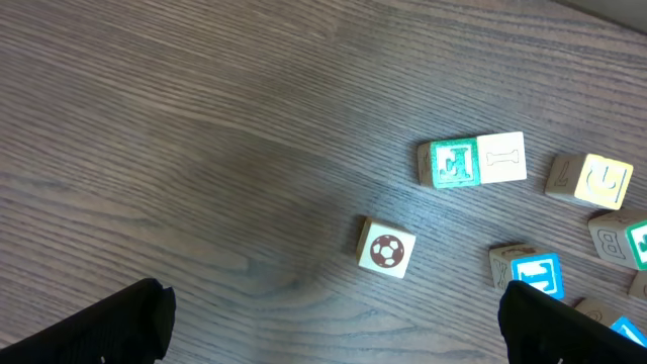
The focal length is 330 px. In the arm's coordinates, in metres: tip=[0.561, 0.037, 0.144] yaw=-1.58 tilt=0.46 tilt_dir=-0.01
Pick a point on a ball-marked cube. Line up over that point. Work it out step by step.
Ball-marked cube: at (385, 247)
Going straight down, the gripper lands at: (322, 228)
Error right in the image ≈ 0.040 m
Error up in the image ≈ -0.007 m
Image right, in the arm's axes = (cos(yaw), sin(yaw)) = (cos(-1.58), sin(-1.58)) = (-0.009, -1.000)
Image up, in the arm's axes = (-sin(yaw), cos(yaw)) = (1.000, -0.009)
Move = error right × image right + error up × image up = 0.040 × (-0.009, -1.000) + (-0.007) × (1.000, -0.009) = (-0.007, -0.040) m
Target = tip + move = (0.561, 0.037) + (-0.007, -0.040) = (0.554, -0.003) m
Distance to move = √((-0.007)² + (-0.040)²) = 0.041 m
Lined up before the move (within 0.02 m)? 0.041 ≥ 0.02, so no
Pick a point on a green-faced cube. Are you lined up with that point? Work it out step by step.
Green-faced cube: at (448, 157)
Going straight down, the gripper lands at: (322, 228)
Error right in the image ≈ 0.080 m
Error up in the image ≈ 0.051 m
Image right, in the arm's axes = (cos(yaw), sin(yaw)) = (cos(-1.58), sin(-1.58)) = (-0.009, -1.000)
Image up, in the arm's axes = (-sin(yaw), cos(yaw)) = (1.000, -0.009)
Move = error right × image right + error up × image up = 0.080 × (-0.009, -1.000) + 0.051 × (1.000, -0.009) = (0.050, -0.080) m
Target = tip + move = (0.561, 0.037) + (0.050, -0.080) = (0.611, -0.043) m
Distance to move = √(0.050² + (-0.080)²) = 0.094 m
Lined up (within 0.02 m)? 0.094 ≥ 0.02, so no
